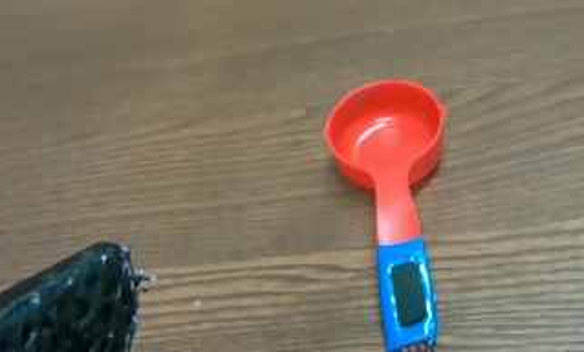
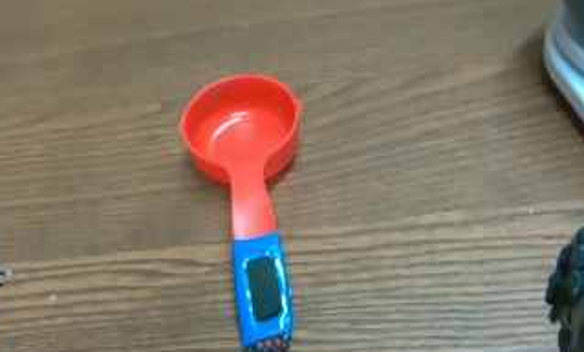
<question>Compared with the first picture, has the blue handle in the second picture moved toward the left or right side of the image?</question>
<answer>Left</answer>
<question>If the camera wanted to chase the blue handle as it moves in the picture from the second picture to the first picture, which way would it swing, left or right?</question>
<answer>Right</answer>
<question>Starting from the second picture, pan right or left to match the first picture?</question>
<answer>Left</answer>
